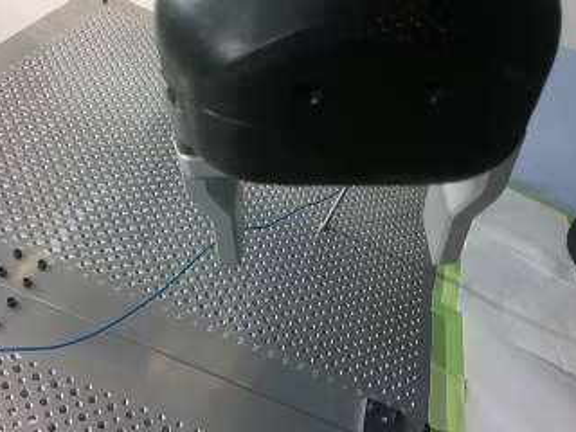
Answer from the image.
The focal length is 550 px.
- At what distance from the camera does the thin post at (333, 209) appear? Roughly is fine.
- Close to 85cm.
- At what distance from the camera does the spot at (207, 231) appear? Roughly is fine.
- Close to 77cm.
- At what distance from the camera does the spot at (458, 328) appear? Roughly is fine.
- Close to 81cm.
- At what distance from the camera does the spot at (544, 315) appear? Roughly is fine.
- Close to 92cm.
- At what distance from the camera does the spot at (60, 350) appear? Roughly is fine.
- Close to 57cm.
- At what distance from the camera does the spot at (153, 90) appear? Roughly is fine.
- Close to 95cm.
